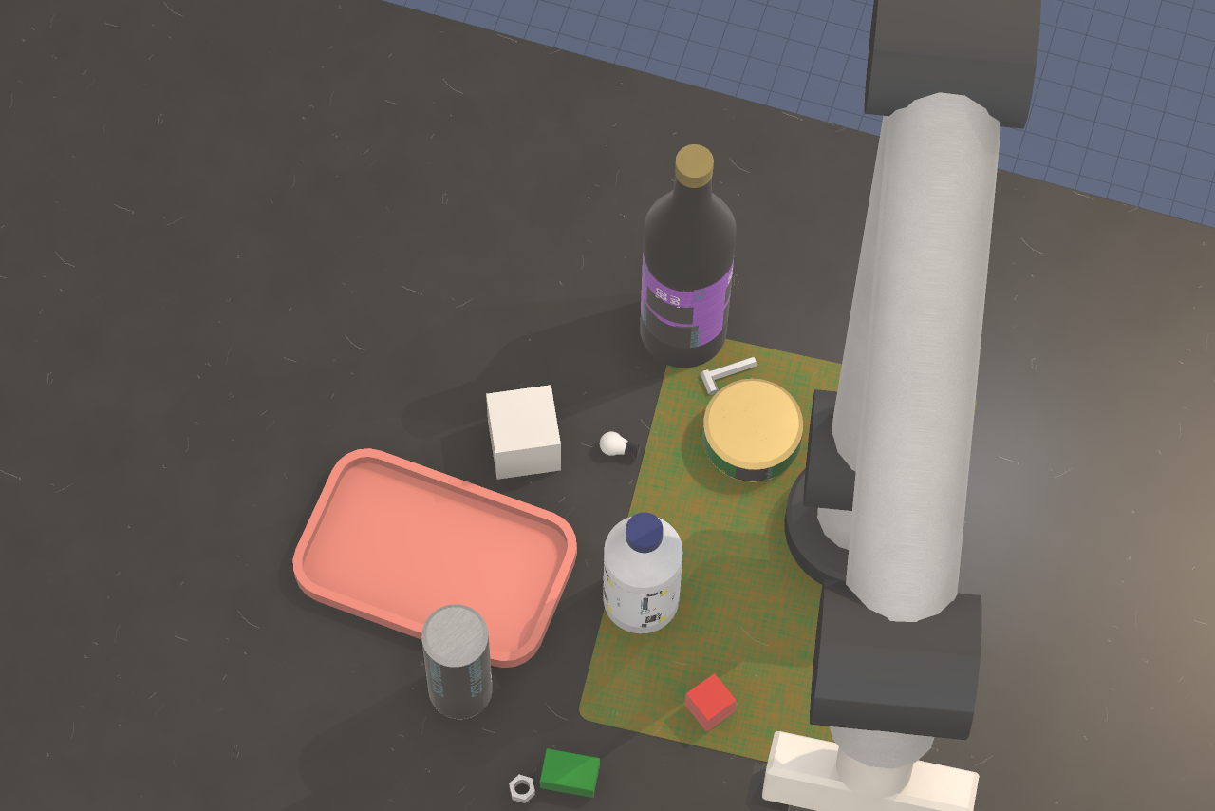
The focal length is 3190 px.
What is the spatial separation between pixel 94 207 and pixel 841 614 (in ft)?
3.442

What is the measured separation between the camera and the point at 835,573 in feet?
8.716

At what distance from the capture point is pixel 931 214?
201.3cm

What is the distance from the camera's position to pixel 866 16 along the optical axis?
12.005 feet

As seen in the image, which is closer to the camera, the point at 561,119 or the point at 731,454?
the point at 731,454

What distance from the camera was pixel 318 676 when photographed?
8.701 ft

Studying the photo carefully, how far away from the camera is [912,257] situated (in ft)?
6.622

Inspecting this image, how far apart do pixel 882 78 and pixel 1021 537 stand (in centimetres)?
79.6

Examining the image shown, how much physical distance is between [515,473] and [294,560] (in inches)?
8.00

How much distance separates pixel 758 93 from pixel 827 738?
1168 millimetres

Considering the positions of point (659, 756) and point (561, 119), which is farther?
point (561, 119)

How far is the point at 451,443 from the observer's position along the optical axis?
8.996ft

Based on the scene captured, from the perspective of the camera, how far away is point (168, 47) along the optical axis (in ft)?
9.530

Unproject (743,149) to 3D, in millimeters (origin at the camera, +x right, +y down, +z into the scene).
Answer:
(122, -230, 2865)

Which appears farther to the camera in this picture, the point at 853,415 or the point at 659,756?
the point at 659,756

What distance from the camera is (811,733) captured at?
2633 millimetres

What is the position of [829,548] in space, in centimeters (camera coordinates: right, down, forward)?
(18.5, 11.9, 266.5)
